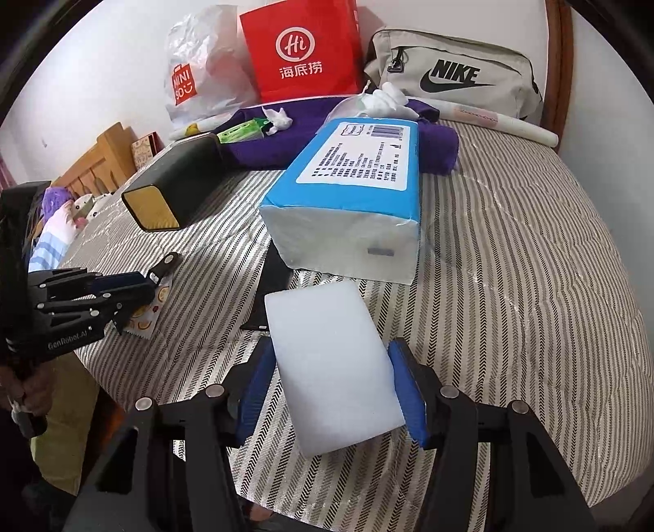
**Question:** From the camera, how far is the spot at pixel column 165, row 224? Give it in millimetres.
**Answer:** 230 mm.

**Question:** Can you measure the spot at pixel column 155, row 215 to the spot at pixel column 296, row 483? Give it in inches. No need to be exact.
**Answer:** 11 in.

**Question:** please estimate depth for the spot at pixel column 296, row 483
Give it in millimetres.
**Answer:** 98 mm.

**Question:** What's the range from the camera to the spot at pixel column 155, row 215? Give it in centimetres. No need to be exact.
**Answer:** 22 cm.

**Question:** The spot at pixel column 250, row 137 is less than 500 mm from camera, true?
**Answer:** Yes.

